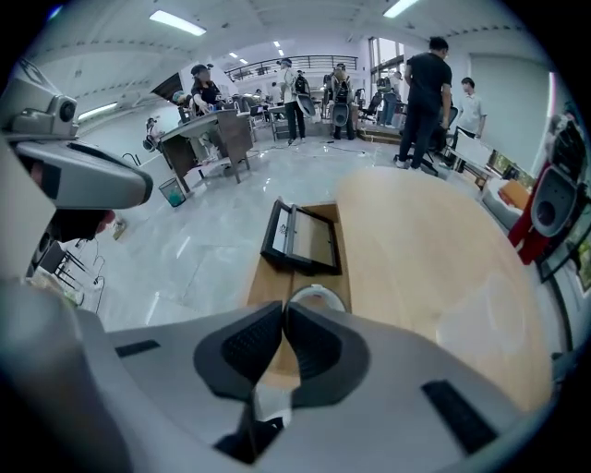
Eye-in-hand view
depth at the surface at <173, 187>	1220 mm
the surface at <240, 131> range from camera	1358 mm
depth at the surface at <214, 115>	906 mm
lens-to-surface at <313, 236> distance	298 mm
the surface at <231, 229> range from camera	932 mm
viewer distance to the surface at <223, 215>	1057 mm
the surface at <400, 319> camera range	107 mm
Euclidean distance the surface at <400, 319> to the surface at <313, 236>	217 mm
